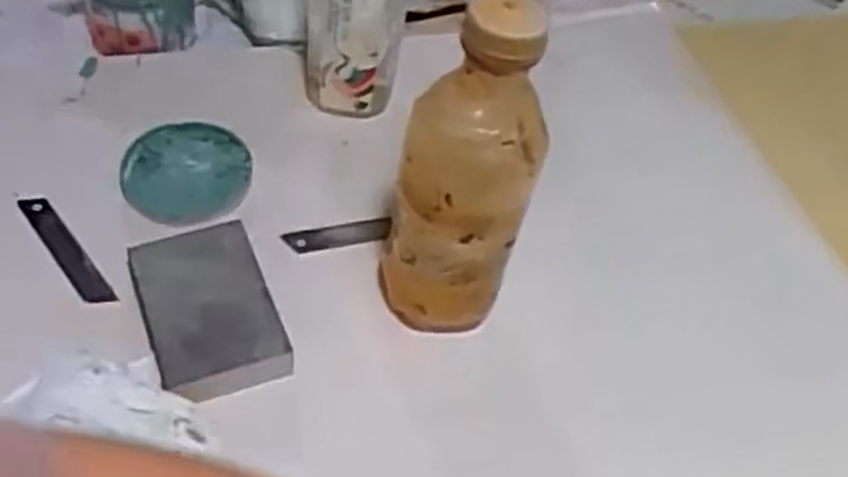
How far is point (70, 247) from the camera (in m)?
0.567
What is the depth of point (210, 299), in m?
0.516
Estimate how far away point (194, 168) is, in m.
0.608
